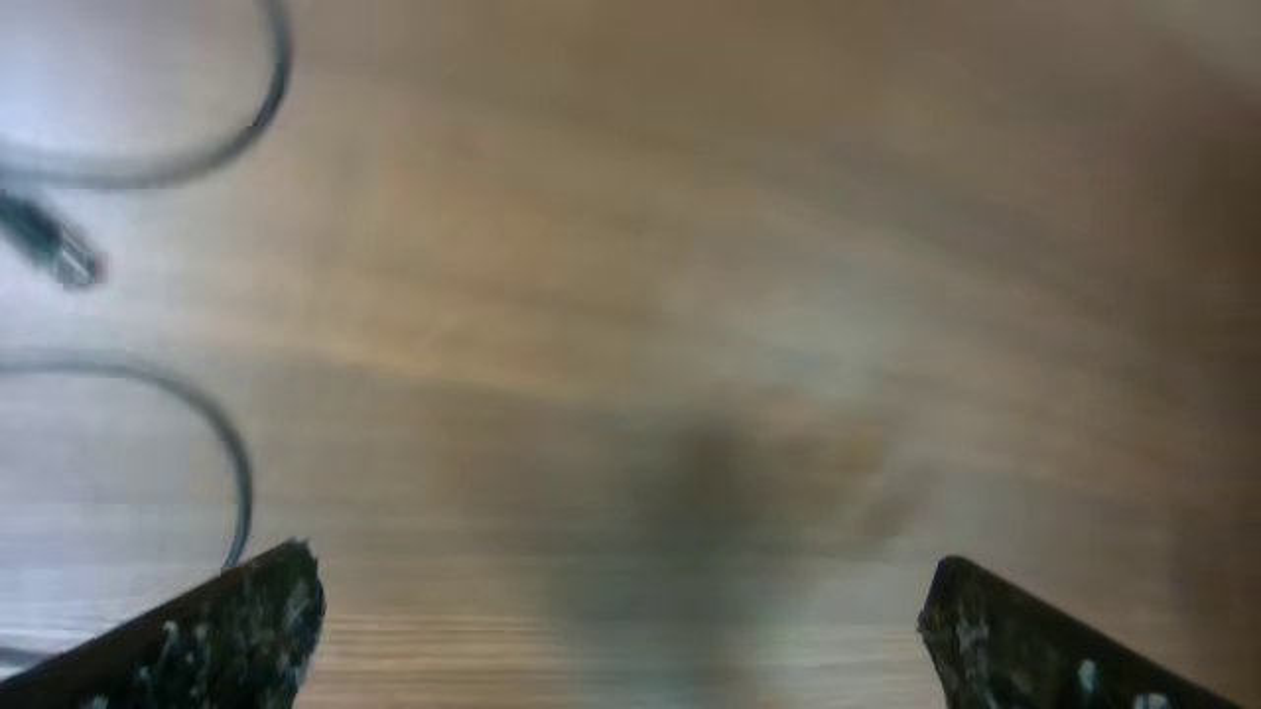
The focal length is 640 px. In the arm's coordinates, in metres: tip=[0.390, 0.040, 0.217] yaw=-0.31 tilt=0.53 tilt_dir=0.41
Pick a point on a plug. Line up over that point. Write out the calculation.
Plug: at (50, 237)
Where the gripper would land: (434, 370)
Offset right in the image ≈ -0.142 m
Offset up in the image ≈ 0.059 m
Image right, in the arm's axes = (cos(yaw), sin(yaw)) = (cos(-0.31), sin(-0.31)) = (0.952, -0.305)
Image up, in the arm's axes = (-sin(yaw), cos(yaw)) = (0.305, 0.952)
Move = offset right · image right + offset up · image up = -0.142 · (0.952, -0.305) + 0.059 · (0.305, 0.952) = (-0.117, 0.099) m
New position = tip + move = (0.390, 0.040) + (-0.117, 0.099) = (0.273, 0.139) m
Distance to move = √((-0.117)² + 0.099²) = 0.153 m
Lined up before moving (within 0.02 m)? 0.153 ≥ 0.02, so no
